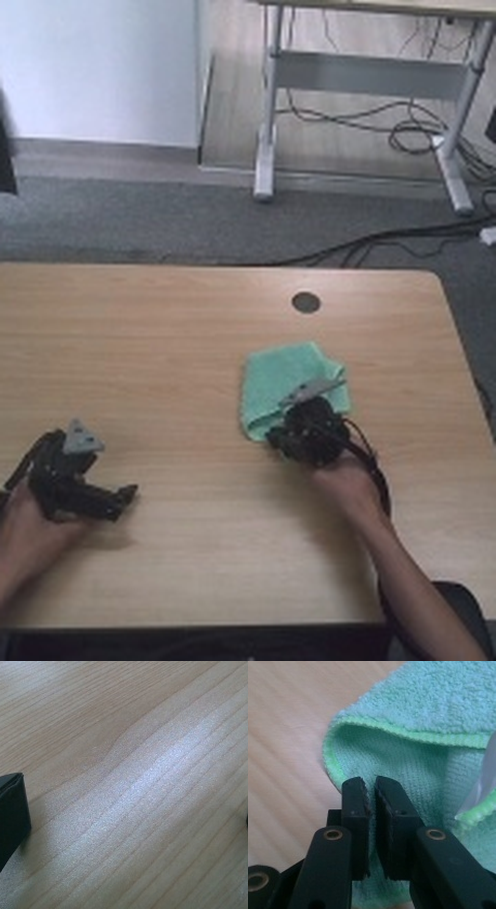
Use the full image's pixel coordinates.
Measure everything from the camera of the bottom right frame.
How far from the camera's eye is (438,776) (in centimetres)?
10.5

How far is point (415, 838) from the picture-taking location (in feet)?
0.24

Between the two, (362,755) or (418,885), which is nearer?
(418,885)

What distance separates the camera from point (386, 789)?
9.5cm

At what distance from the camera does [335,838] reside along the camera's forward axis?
70mm

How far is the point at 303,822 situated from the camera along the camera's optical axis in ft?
0.36

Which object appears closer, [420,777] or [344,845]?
[344,845]

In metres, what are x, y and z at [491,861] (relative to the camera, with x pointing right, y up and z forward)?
(0.046, -0.030, 0.096)

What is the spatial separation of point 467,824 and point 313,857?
57 mm

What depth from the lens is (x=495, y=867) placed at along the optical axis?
0.10 meters

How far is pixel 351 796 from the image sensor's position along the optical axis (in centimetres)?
8.8

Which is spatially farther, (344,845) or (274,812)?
(274,812)

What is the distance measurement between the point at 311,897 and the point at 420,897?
0.117 feet

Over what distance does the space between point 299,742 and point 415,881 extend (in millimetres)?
92

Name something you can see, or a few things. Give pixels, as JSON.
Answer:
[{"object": "cloth", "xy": [454, 686]}]

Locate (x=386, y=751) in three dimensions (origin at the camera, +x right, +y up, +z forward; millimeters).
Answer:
(7, 16, 114)

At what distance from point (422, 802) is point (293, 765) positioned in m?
0.07

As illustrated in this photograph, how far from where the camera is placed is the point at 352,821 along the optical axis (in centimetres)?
7.6
